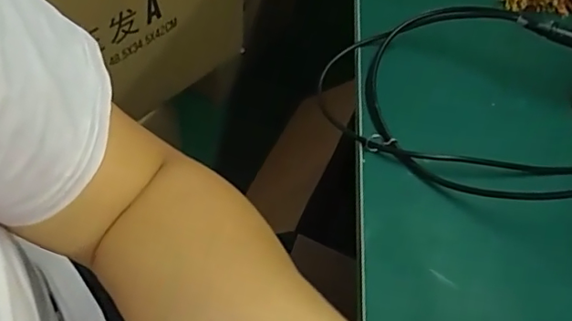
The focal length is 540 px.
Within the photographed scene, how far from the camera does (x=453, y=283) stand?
387mm

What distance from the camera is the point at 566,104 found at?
0.511 m

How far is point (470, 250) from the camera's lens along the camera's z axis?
39.9 cm

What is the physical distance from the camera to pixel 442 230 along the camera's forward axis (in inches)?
15.99

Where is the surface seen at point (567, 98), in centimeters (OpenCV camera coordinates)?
(26.1, -5.8, 50.6)

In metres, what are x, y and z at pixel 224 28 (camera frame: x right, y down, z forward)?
(-0.106, -0.229, 0.911)

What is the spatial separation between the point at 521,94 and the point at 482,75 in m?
0.041

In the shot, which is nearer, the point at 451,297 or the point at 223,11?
the point at 451,297

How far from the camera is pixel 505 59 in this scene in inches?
19.93

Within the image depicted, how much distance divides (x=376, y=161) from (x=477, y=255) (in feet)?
0.334

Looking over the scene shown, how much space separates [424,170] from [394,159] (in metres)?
0.025

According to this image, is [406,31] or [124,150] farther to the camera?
[406,31]

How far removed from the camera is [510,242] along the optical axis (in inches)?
15.92

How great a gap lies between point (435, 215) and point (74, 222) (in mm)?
259

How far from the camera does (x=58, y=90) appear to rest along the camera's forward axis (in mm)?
230

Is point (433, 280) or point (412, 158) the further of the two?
point (412, 158)

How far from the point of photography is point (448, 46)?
519mm

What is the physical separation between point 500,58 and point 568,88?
65mm

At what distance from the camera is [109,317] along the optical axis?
0.437 meters

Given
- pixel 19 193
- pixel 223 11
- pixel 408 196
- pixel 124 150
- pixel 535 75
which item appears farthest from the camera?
pixel 223 11

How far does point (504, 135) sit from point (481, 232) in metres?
0.187

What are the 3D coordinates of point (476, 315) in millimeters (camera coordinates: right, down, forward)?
(130, 105, 380)

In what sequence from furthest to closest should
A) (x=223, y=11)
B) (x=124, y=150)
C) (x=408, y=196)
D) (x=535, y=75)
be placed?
1. (x=223, y=11)
2. (x=535, y=75)
3. (x=408, y=196)
4. (x=124, y=150)
